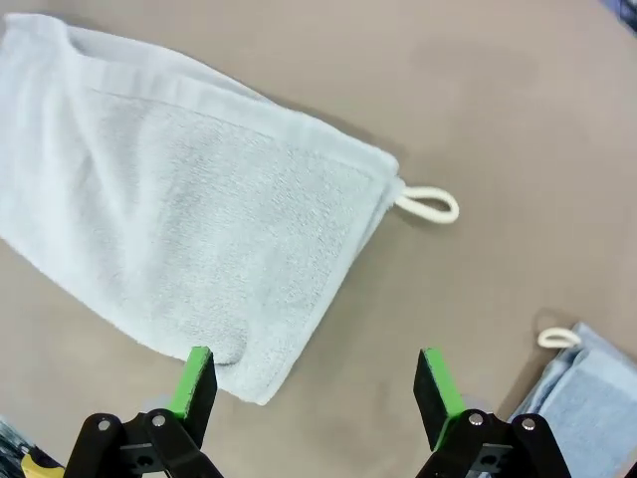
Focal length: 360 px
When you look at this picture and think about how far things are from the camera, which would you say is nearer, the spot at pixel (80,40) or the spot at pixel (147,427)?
spot at pixel (147,427)
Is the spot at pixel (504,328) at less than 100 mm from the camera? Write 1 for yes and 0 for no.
0
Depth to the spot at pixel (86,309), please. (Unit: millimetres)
215
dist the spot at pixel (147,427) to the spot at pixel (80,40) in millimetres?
250
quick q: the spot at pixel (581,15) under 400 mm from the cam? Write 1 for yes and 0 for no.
1
